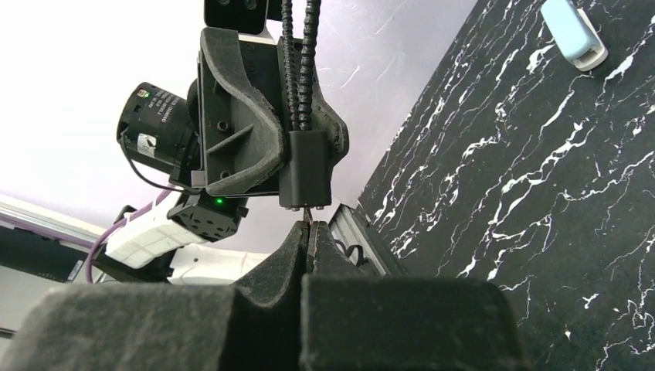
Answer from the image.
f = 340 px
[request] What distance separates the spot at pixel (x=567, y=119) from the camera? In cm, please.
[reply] I'd estimate 37.7 cm.
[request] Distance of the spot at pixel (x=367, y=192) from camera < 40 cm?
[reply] No.
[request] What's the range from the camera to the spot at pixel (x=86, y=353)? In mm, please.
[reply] 29 mm.
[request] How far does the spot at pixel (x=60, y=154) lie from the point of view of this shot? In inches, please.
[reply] I'd say 25.9 in.
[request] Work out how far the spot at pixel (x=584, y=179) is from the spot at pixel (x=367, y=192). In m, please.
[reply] Just about 0.449 m.
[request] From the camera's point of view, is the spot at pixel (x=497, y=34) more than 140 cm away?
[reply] No.
